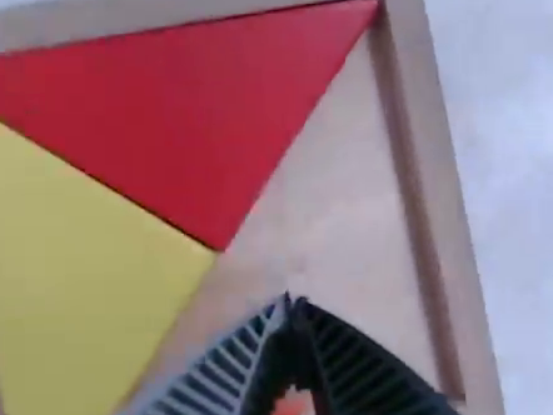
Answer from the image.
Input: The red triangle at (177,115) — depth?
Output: The depth is 12.1 centimetres.
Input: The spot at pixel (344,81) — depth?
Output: The depth is 13.1 centimetres.
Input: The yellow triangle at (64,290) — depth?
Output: The depth is 11.8 centimetres.
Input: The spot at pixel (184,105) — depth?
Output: The depth is 12.1 centimetres.
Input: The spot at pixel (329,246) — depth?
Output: The depth is 13.2 centimetres.
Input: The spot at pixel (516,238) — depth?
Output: The depth is 14.3 centimetres.
